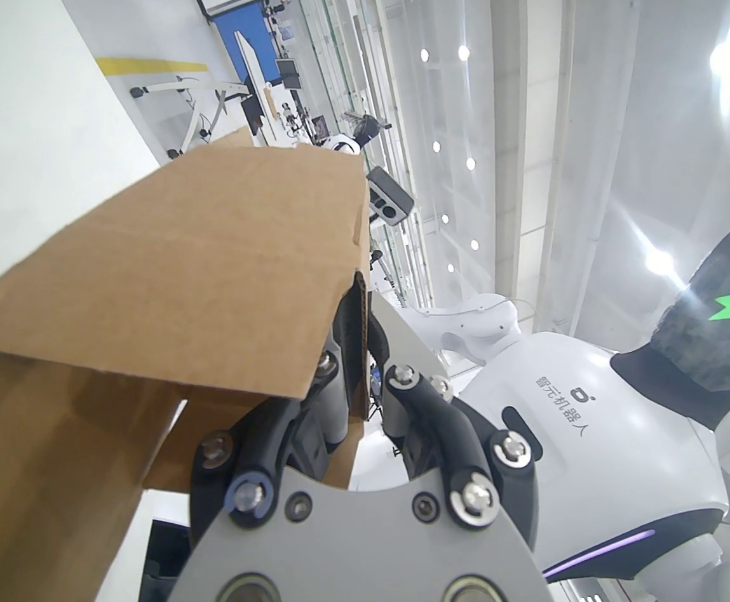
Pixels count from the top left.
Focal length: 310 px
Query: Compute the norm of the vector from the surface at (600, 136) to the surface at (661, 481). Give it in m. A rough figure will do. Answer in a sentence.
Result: A string stretched from the surface at (600, 136) to the surface at (661, 481) would measure 4.9 meters.
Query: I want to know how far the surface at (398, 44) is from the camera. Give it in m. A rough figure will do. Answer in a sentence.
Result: The surface at (398, 44) has a depth from the camera of 4.9 meters.
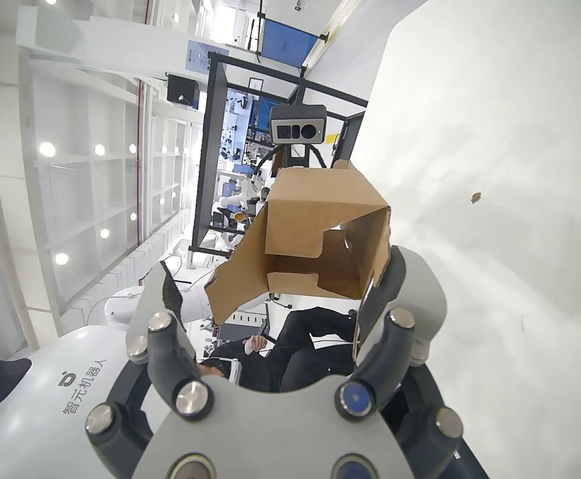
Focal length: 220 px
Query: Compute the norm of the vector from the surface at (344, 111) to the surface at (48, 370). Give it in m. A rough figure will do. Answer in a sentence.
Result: A string stretched from the surface at (344, 111) to the surface at (48, 370) would measure 2.9 meters.
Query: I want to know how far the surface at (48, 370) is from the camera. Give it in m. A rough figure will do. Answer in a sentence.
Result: The surface at (48, 370) has a depth from the camera of 0.3 meters.
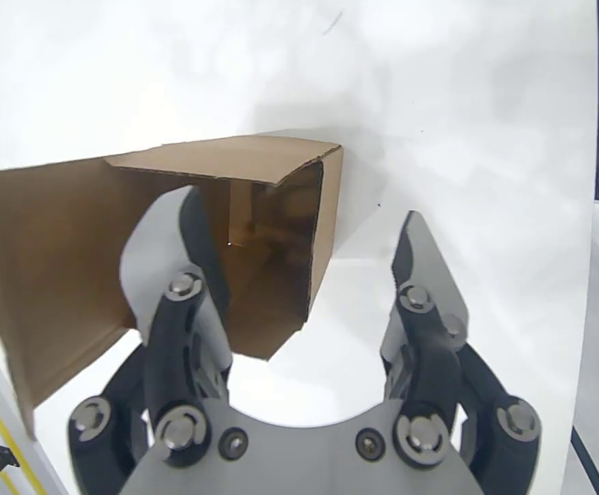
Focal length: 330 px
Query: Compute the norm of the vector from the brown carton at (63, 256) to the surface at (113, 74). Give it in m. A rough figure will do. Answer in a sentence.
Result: A string stretched from the brown carton at (63, 256) to the surface at (113, 74) would measure 0.2 meters.
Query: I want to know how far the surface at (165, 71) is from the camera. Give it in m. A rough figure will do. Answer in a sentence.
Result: The surface at (165, 71) has a depth from the camera of 0.2 meters.
